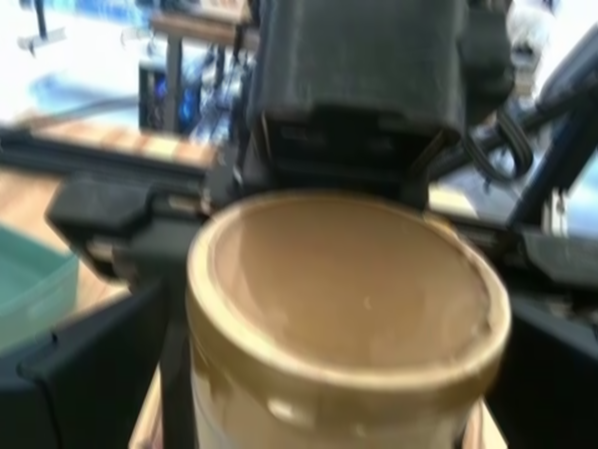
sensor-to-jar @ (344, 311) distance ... 7.5 cm
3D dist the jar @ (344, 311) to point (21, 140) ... 60.8 cm
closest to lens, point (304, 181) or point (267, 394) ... Point (267, 394)
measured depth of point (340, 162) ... 11.7 cm
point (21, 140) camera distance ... 52.7 cm
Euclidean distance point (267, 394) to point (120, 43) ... 466.8 cm
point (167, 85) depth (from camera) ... 170.3 cm
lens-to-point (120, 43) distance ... 395.5 cm
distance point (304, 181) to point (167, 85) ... 177.5 cm
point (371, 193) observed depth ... 12.5 cm
